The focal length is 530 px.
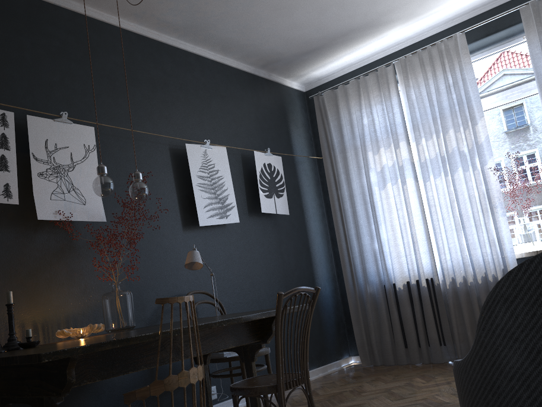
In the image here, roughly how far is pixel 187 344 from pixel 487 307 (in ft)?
5.58

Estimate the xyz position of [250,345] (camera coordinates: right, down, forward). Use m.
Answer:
(-0.12, 0.80, 2.95)

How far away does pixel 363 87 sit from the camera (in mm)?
5193

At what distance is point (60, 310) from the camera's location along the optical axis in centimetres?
309

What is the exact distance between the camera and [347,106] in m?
5.31

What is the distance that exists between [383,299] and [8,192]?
11.2 feet

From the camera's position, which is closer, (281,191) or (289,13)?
(289,13)

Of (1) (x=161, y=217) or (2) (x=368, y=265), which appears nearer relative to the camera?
(1) (x=161, y=217)

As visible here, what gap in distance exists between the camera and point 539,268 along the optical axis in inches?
39.0

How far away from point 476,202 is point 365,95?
150 cm

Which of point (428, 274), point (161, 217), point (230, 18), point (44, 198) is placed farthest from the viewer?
point (428, 274)

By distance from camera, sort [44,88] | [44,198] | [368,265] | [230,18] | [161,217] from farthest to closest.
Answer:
[368,265], [230,18], [161,217], [44,88], [44,198]

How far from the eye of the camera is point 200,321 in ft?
8.45

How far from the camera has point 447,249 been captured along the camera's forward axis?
4.63m

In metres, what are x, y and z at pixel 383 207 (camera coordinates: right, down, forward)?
(1.06, 0.03, 5.01)

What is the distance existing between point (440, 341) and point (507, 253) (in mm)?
979

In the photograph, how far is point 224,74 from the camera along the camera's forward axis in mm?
4832

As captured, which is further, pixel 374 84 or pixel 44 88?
pixel 374 84

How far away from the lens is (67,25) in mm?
3609

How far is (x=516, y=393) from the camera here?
106 centimetres

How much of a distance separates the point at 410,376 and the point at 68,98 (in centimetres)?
331

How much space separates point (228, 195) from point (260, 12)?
148cm

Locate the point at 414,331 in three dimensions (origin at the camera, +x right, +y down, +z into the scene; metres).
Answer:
(1.30, 1.16, 4.78)
